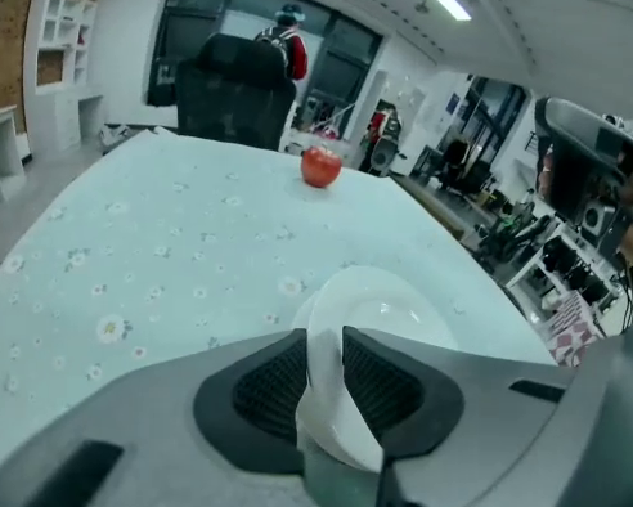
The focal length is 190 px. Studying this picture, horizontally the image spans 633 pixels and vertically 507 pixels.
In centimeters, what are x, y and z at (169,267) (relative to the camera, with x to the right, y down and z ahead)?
(-13.2, 1.5, 15.2)

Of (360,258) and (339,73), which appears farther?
(339,73)

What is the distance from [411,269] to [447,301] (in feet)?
0.232

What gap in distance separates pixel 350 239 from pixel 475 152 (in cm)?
654.6

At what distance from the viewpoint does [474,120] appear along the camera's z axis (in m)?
3.521

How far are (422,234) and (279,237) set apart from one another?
304 mm

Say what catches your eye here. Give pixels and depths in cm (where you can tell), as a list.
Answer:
- apple (319,166): 33.6 cm
- plate (384,296)

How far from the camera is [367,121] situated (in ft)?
8.840

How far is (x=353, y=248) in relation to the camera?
264mm

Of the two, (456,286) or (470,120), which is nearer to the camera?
(456,286)

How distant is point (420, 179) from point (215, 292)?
4.545 m

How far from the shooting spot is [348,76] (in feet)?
8.621

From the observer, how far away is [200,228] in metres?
0.197

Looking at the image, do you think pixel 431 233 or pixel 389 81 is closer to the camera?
pixel 431 233

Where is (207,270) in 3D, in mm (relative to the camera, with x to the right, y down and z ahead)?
(-99, 17, 166)

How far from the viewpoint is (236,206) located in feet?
0.805

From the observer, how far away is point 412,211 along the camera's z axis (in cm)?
45.1

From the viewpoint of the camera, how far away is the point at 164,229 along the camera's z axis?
0.176m
